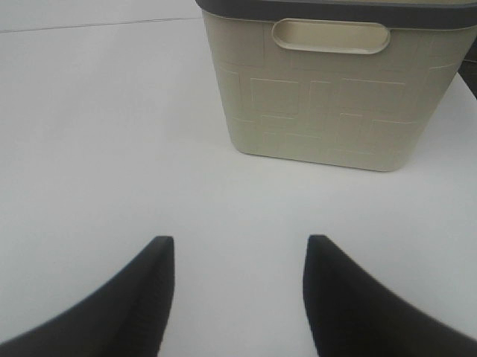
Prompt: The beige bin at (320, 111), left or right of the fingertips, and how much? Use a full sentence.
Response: The arm's lateral step to align the jaws with the beige bin is 9.0 centimetres right.

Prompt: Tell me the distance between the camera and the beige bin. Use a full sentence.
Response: Seen from the camera, the beige bin lies at a depth of 38.2 centimetres.

